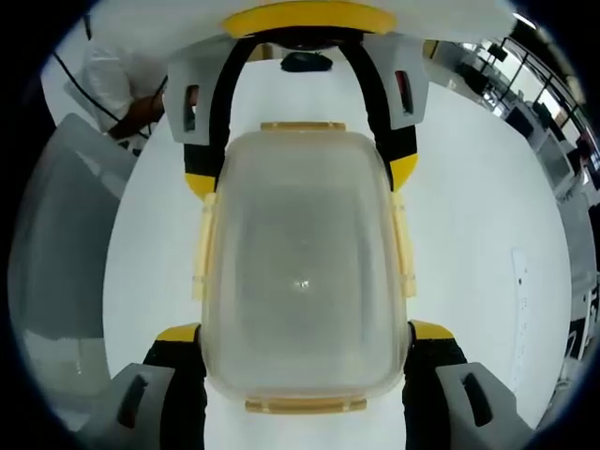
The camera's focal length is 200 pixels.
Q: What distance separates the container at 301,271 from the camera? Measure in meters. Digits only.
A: 0.12
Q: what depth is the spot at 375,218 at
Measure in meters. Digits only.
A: 0.12
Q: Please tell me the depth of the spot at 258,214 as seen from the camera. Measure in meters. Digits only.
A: 0.12
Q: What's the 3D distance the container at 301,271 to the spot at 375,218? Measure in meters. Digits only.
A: 0.06
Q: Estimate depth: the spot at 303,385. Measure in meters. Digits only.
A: 0.09
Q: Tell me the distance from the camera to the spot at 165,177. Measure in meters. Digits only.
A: 0.20
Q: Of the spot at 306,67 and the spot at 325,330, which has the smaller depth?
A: spot at 325,330
